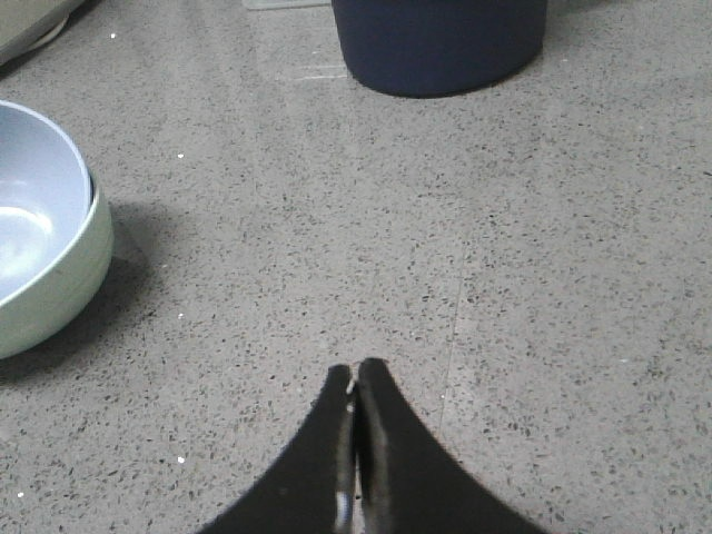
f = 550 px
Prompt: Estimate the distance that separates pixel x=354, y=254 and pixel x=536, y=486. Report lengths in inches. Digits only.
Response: 5.8

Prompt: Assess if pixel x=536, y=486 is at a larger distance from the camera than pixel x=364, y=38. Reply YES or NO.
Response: NO.

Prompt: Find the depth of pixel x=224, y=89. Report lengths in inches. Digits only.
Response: 17.9

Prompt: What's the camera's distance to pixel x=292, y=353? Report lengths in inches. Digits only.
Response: 10.4

